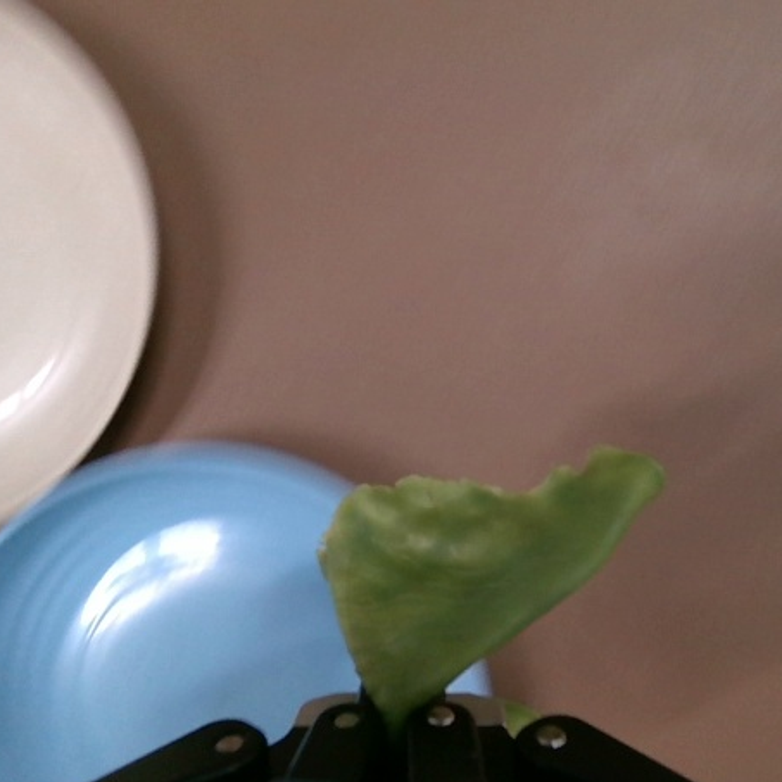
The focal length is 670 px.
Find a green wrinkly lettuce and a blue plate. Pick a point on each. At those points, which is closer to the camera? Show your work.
Green wrinkly lettuce: pixel (468, 579), depth ≈ 12.8 cm
Blue plate: pixel (125, 622), depth ≈ 24.6 cm
Comparison: 12.8 < 24.6
Closer: green wrinkly lettuce
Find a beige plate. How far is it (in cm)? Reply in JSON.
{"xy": [2, 259], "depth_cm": 24.2}
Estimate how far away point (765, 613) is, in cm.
23.9
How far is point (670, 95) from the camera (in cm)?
23.3
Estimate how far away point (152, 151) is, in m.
0.243
